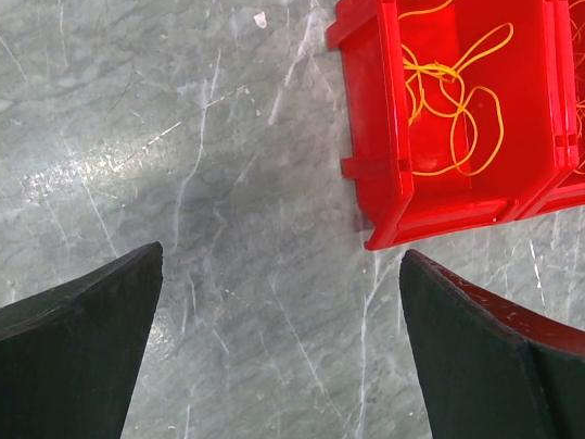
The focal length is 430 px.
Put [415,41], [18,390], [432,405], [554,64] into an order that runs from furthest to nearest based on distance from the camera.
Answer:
[415,41] → [554,64] → [432,405] → [18,390]

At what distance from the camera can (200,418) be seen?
11.45 inches

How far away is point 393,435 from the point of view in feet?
1.11

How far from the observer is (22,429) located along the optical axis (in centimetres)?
7.7

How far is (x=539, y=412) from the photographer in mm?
64

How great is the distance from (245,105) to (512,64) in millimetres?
180

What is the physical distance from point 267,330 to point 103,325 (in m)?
0.20

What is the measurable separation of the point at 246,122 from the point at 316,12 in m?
0.09

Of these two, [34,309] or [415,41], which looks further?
[415,41]

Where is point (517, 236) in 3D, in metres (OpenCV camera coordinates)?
(0.191, 0.014, 0.357)

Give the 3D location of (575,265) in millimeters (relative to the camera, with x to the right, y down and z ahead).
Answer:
(257, 42, 381)

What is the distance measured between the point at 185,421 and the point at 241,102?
21.6cm

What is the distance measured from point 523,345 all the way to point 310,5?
277 mm

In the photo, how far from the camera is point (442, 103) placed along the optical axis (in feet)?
1.05

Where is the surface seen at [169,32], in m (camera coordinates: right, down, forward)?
(-0.077, -0.118, 0.263)

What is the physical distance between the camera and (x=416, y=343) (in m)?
0.13

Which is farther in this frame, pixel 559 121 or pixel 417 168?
pixel 417 168

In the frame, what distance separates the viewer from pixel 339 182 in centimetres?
30.5

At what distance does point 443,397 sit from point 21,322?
9.5cm

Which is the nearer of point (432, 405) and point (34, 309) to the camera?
point (34, 309)

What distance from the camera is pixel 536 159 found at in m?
0.27

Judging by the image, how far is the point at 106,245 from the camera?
0.26m

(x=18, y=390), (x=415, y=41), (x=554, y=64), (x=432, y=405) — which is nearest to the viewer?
(x=18, y=390)
